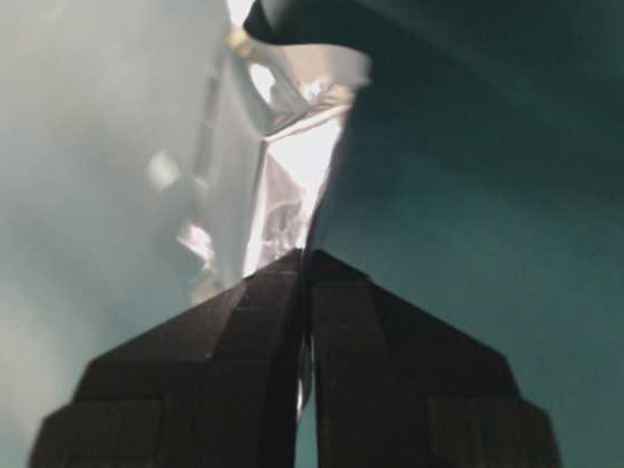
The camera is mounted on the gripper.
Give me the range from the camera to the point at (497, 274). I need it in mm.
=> ~227 mm.
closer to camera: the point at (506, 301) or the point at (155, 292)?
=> The point at (506, 301).
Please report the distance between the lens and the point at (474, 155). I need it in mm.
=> ~228 mm.
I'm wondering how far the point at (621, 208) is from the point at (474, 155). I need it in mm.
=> ~47 mm.
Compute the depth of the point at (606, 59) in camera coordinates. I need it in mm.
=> ~203 mm.
